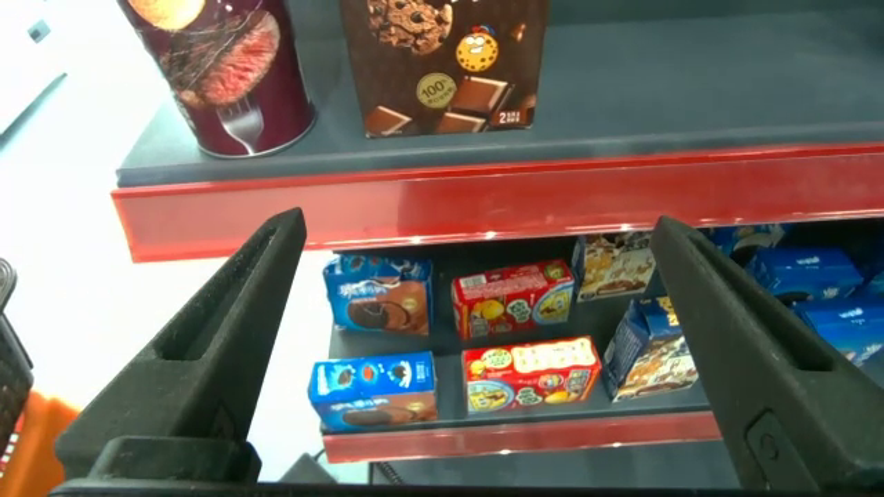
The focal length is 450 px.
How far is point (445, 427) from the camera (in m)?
0.52
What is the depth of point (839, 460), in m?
0.07
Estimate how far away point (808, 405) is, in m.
0.07
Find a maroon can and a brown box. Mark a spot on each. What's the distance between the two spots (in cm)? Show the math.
Maroon can: pixel (227, 69), depth ≈ 19.8 cm
Brown box: pixel (442, 62), depth ≈ 20.1 cm
Offset in the image plane ≈ 9.5 cm
Depth offset = 20.1 - 19.8 = 0.3 cm
Distance = sqrt(offset in the image plane^2 + depth offset^2) = sqrt(9.5^2 + 0.3^2) = 9.5 cm
